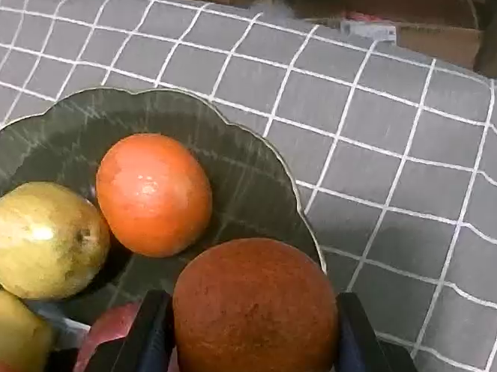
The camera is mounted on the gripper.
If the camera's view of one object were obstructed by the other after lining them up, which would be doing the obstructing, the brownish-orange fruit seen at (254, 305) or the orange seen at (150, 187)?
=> The brownish-orange fruit
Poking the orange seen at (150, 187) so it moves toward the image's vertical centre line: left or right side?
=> Left
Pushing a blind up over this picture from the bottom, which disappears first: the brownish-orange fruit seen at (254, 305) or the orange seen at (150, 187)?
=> The brownish-orange fruit
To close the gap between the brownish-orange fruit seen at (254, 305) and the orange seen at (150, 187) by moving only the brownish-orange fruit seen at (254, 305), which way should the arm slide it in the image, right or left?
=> Left
